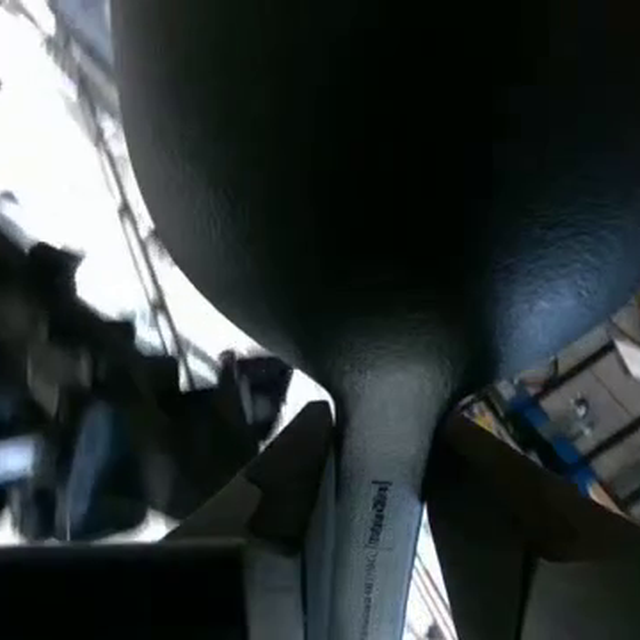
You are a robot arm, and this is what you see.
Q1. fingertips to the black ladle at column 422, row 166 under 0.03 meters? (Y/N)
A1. N.

